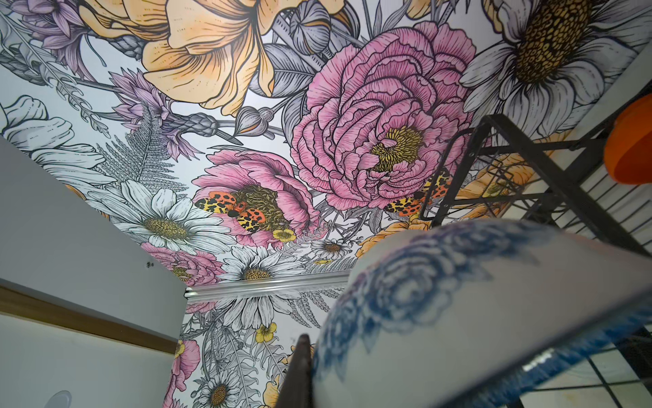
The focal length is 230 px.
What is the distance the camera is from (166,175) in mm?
437

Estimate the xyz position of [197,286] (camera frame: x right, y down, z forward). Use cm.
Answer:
(-43.3, 23.4, 81.0)

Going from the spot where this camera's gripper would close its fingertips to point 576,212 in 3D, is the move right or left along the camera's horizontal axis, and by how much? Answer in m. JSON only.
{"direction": "right", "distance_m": 0.197}

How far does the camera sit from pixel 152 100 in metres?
0.329

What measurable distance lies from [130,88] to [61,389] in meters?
1.908

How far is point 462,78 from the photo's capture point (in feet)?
1.071

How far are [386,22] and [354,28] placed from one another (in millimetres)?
39

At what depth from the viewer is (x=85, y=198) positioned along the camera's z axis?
464 millimetres

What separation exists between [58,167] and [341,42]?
0.519 m

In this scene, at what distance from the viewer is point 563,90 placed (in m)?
0.351

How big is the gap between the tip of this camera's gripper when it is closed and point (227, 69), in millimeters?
337

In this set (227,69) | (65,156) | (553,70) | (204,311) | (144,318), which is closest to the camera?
(227,69)

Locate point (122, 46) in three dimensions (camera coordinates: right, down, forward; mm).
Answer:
(-239, -194, 278)

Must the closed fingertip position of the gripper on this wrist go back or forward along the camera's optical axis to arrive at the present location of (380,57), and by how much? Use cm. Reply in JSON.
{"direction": "forward", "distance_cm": 20.7}

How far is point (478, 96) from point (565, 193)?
23.3cm

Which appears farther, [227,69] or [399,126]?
[399,126]

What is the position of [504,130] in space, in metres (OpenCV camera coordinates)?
(0.191, -0.083, 0.235)

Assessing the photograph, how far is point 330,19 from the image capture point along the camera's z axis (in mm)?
269

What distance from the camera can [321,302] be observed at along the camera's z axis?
0.773 m

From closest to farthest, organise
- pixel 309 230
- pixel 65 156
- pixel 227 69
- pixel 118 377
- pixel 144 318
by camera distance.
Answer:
pixel 227 69
pixel 65 156
pixel 309 230
pixel 118 377
pixel 144 318

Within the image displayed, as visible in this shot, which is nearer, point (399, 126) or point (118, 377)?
point (399, 126)

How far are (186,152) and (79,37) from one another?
0.167m

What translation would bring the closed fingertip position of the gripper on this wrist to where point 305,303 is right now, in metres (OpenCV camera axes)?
(-0.047, 0.226, 0.680)

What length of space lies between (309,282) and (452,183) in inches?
22.67

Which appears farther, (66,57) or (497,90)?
(497,90)

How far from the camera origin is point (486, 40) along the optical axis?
0.293 metres

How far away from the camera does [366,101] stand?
0.346 m
